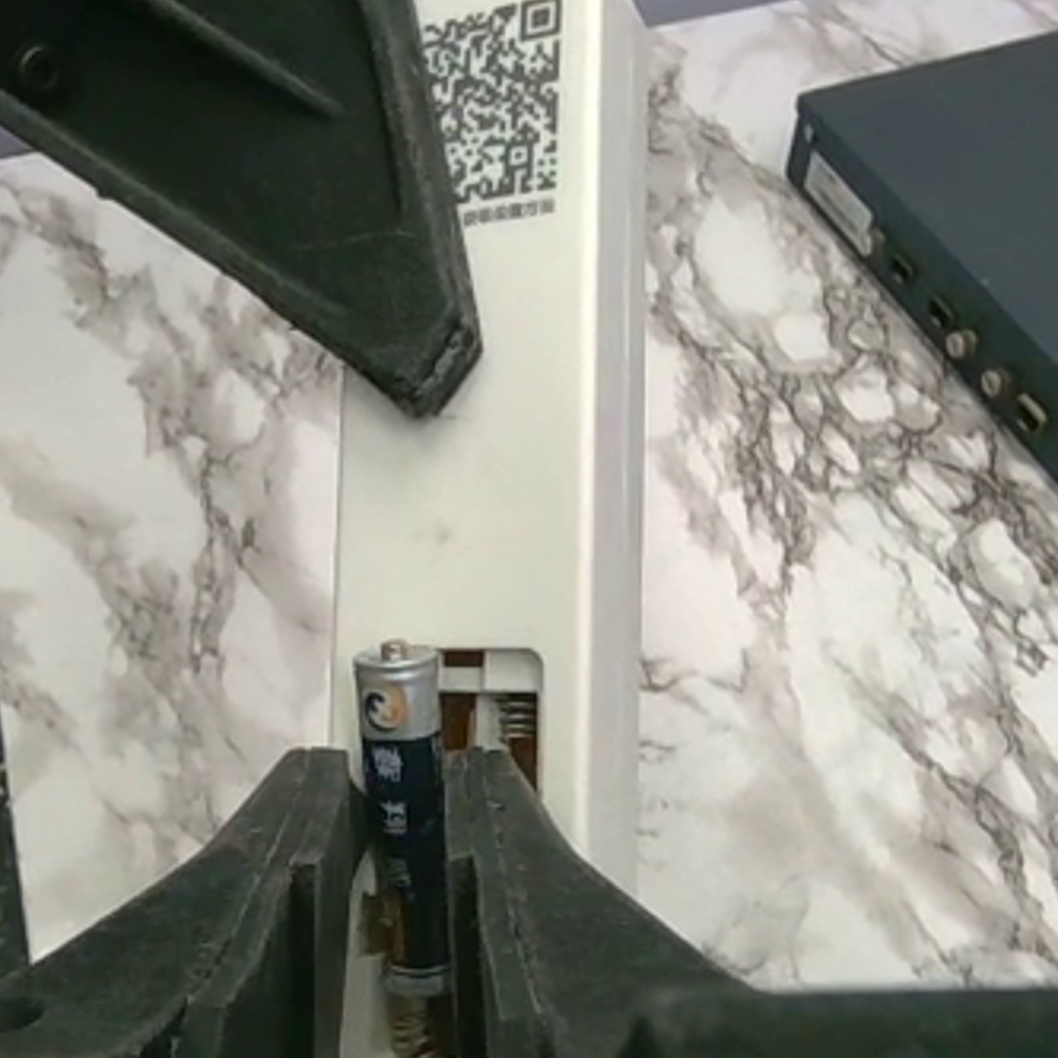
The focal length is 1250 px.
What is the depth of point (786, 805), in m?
0.409
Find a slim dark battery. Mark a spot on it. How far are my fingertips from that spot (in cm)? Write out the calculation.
Where the fingertips would meet: at (399, 782), depth ≈ 14.9 cm
Slim dark battery: at (395, 675), depth ≈ 13.7 cm
Ahead = object depth - fingertip depth = 13.7 - 14.9 = -1.2 cm
Right of the fingertips ≈ 0.0 cm
Down from the fingertips ≈ -1.3 cm
Straight-line distance = √(ahead² + right² + down²) = √((-1.2)² + 0.0² + (-1.3)²) = 1.8 cm
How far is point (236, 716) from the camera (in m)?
0.434
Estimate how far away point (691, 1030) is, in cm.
3.5
